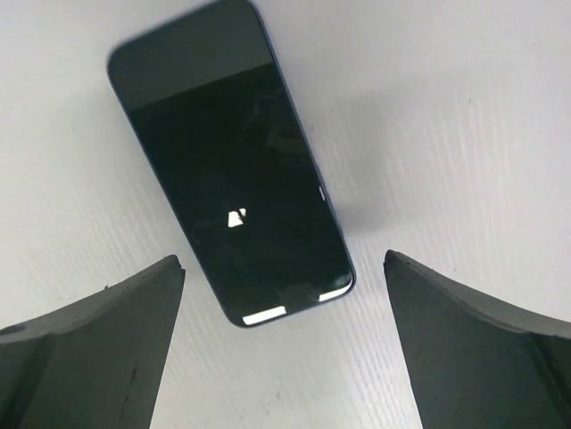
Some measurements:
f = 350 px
Question: Does the hand's line of travel pass the phone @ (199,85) at a distance of 2 cm or less? True or false?
Answer: False.

Question: Suppose you drive the end effector forward by 8.9 cm. Would you still come up short of the phone? True or false?
Answer: False.

